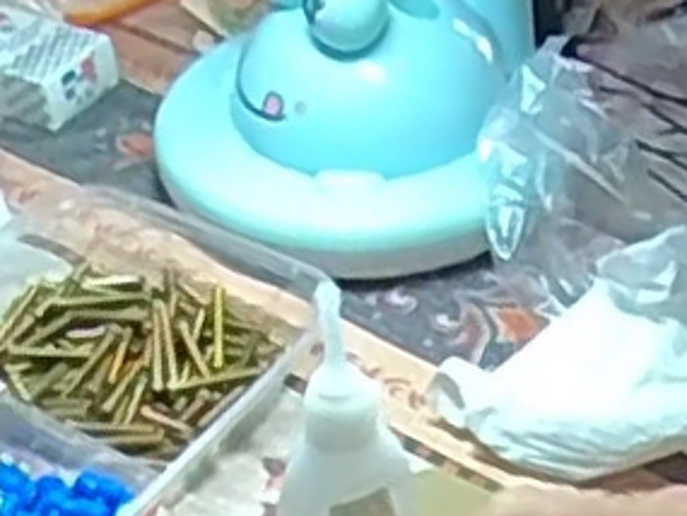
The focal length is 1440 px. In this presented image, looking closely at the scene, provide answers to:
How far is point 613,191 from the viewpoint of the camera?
452 millimetres

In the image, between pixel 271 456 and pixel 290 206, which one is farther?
pixel 290 206

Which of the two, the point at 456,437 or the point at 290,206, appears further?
the point at 290,206

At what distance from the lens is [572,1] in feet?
2.008

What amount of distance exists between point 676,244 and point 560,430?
0.062 m

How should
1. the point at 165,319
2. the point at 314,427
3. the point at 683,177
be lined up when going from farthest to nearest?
the point at 683,177
the point at 165,319
the point at 314,427

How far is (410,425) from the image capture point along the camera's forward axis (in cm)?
42.6

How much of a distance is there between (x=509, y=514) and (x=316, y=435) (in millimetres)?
76

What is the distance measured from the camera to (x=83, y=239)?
50.2 centimetres

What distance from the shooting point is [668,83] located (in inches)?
21.74

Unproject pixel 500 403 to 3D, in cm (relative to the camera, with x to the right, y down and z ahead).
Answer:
(4.4, 4.1, 40.6)

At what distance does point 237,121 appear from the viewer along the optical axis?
499mm

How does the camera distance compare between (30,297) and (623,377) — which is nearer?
(623,377)

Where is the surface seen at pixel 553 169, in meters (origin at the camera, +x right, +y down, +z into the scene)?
(0.066, -0.028, 0.448)

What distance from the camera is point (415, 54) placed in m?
0.482

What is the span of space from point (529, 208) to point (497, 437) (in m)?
0.077

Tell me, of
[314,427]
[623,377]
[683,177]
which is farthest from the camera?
[683,177]

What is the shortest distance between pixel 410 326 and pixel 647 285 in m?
0.086

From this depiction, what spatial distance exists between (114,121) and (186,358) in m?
0.157

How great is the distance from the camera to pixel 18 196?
0.528m

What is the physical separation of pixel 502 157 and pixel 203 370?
0.369 feet

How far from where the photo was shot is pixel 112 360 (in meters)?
0.439

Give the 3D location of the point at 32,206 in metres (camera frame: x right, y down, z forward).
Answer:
(-0.108, -0.019, 0.519)
